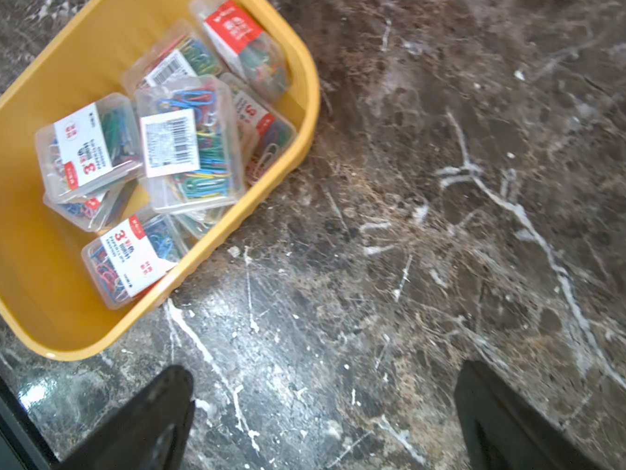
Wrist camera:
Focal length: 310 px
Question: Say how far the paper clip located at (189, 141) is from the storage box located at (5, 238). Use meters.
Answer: It's about 0.164 m.

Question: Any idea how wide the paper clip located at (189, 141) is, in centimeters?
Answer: 5.3 cm or so.

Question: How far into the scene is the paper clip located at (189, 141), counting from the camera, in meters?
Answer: That's 0.176 m.

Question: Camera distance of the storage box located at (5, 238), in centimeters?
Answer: The storage box located at (5, 238) sits about 21.9 cm away.

